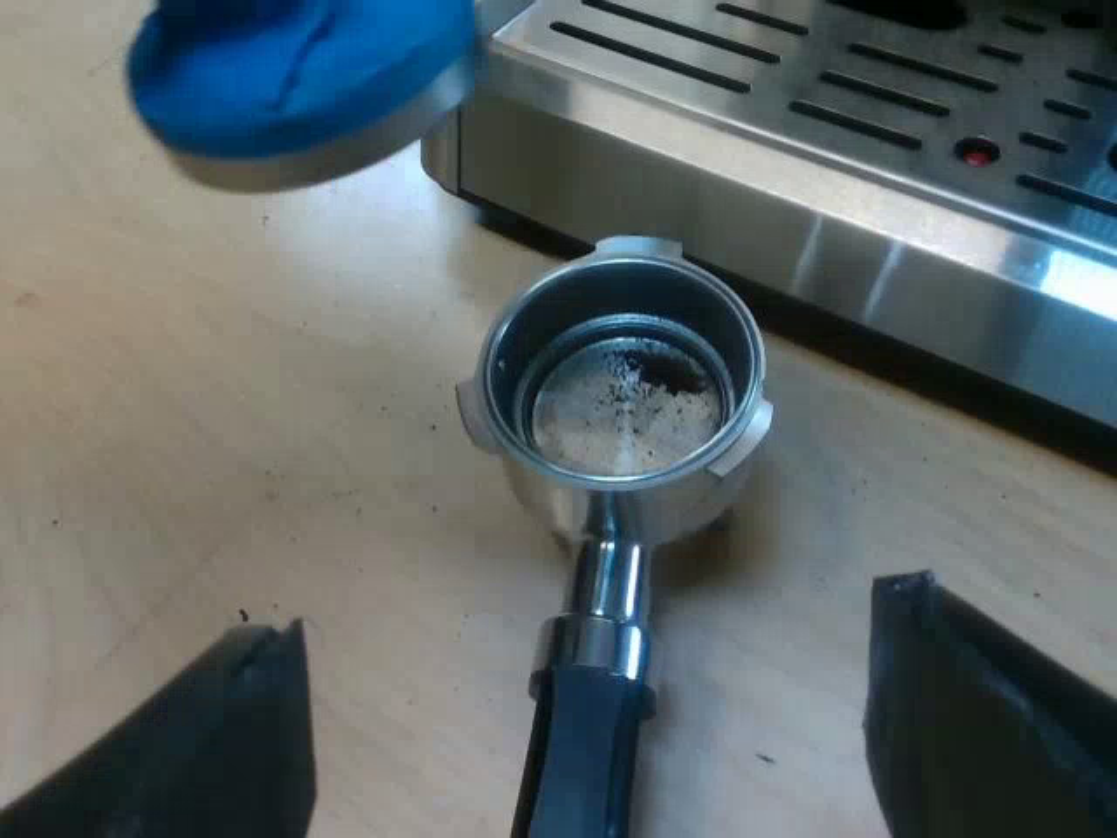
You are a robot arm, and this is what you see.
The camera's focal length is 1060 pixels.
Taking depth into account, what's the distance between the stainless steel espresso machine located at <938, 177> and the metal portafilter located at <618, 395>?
about 9.7 centimetres
